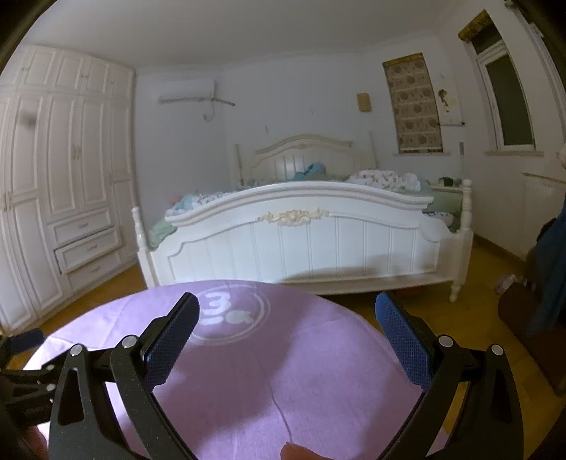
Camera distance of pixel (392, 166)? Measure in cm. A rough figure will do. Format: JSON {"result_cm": 259}
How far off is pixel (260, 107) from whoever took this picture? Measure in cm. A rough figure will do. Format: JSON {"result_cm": 273}
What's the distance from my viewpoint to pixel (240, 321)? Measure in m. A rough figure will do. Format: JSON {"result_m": 0.30}
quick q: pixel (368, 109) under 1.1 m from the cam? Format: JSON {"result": false}
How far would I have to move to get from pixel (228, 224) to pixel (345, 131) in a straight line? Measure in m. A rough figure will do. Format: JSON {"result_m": 2.38}
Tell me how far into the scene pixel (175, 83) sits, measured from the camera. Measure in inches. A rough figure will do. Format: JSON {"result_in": 87}
